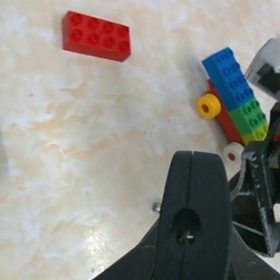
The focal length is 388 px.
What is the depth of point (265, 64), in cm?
26.5
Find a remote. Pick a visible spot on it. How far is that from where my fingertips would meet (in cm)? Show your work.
Where the fingertips would meet: at (193, 225), depth ≈ 14.9 cm
Remote: at (192, 203), depth ≈ 7.3 cm
Forward = object depth − fingertip depth = 7.3 − 14.9 = -7.6 cm
Right of the fingertips ≈ 0.0 cm
Down from the fingertips ≈ -1.4 cm
Straight-line distance = √(forward² + right² + down²) = √((-7.6)² + 0.0² + (-1.4)²) = 7.7 cm
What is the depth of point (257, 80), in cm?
27.6
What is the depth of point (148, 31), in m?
0.433
